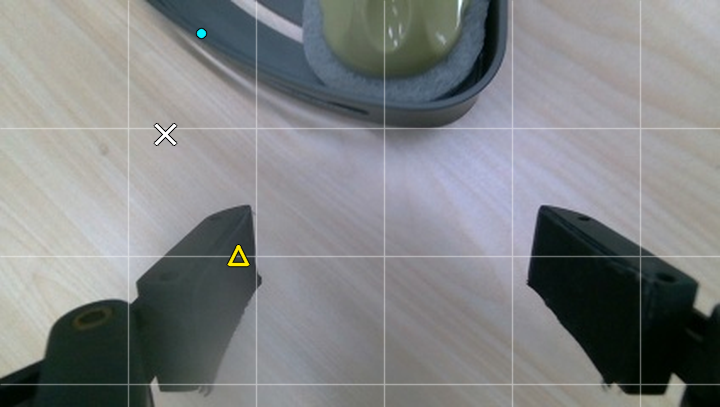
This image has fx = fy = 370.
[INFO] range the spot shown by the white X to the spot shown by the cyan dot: 56 mm
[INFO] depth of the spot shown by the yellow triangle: 87 mm
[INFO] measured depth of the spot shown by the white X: 195 mm
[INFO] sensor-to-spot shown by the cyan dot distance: 187 mm
